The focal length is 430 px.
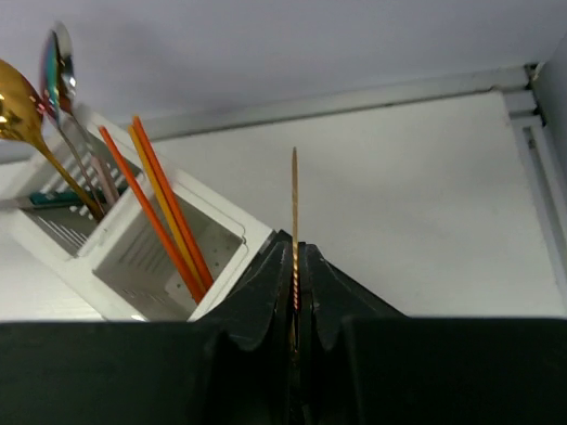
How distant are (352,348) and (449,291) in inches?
14.14

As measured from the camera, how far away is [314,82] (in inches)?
17.13

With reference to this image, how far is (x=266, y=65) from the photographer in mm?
404

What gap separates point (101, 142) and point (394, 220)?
10.11 inches

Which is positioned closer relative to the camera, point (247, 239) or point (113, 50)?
point (247, 239)

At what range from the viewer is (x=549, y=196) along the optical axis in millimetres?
395

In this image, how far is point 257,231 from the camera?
0.27m

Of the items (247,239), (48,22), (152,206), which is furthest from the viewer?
(48,22)

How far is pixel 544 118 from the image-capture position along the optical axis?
0.42 metres

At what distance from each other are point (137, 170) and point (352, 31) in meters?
0.22

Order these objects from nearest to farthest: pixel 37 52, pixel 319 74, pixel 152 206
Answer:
pixel 152 206, pixel 37 52, pixel 319 74

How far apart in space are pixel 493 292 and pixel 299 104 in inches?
10.30

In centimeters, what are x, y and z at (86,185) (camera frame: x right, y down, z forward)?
(-15.6, -2.1, 34.1)

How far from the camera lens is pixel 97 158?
1.079 feet

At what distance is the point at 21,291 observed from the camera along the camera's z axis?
1.420 feet

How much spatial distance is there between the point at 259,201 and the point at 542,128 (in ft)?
0.96

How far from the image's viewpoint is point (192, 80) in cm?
41.8

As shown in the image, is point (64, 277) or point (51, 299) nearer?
point (64, 277)

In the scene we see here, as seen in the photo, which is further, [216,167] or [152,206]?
[216,167]

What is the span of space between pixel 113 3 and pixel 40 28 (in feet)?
0.23

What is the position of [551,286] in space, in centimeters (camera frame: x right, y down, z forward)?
(22.7, 6.3, 35.6)

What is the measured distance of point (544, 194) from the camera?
0.40 m

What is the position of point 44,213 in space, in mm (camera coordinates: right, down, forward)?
(-178, 0, 323)
